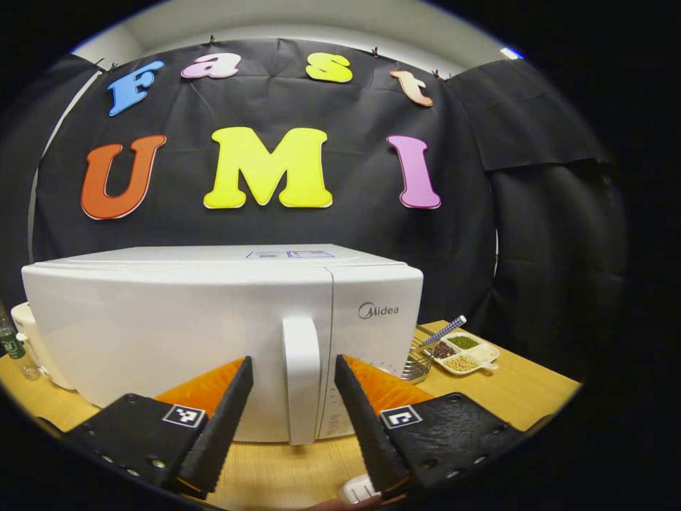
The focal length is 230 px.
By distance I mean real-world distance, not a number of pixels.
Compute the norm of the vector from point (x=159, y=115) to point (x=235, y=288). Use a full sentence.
The segment joining point (x=159, y=115) and point (x=235, y=288) has a length of 76.4 cm.
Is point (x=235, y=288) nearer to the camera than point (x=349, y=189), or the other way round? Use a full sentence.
When point (x=349, y=189) and point (x=235, y=288) are compared by distance to the camera, the closer is point (x=235, y=288).
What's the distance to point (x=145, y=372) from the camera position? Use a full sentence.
From where the picture was taken, point (x=145, y=372) is about 10.0 cm away.
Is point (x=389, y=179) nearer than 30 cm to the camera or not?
No.
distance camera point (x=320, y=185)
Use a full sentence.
Judging by eye, point (x=320, y=185) is 59.1 cm from the camera.
